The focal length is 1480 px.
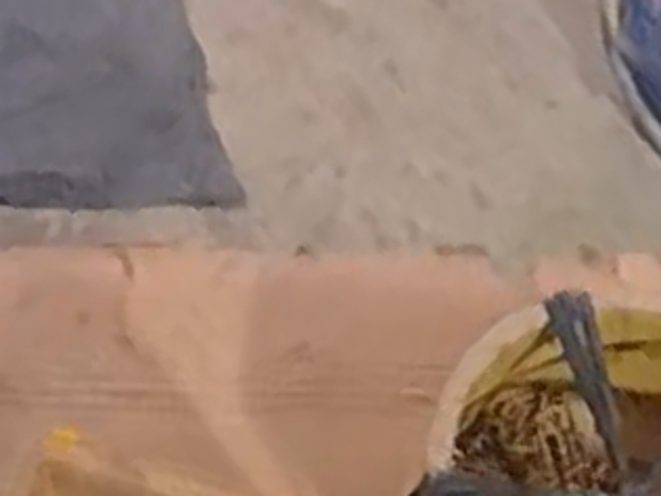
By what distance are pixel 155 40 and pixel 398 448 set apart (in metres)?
1.086

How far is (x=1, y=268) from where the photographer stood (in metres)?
0.851

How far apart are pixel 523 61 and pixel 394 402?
112.7 cm

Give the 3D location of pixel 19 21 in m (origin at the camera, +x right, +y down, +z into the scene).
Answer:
(-0.380, -0.275, 1.826)

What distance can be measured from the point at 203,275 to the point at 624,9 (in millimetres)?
1045

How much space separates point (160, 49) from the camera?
5.991ft

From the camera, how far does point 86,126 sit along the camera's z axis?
69.87 inches

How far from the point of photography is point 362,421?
0.847 metres

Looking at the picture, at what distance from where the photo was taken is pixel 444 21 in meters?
1.945

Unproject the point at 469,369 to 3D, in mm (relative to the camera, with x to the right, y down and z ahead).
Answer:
(71, 62, 753)

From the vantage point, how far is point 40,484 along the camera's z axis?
65.0cm

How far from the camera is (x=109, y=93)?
5.882 ft

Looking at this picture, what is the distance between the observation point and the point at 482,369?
762 mm

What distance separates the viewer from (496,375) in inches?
31.46

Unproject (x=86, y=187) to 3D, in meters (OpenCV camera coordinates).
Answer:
(-0.290, -0.071, 1.761)
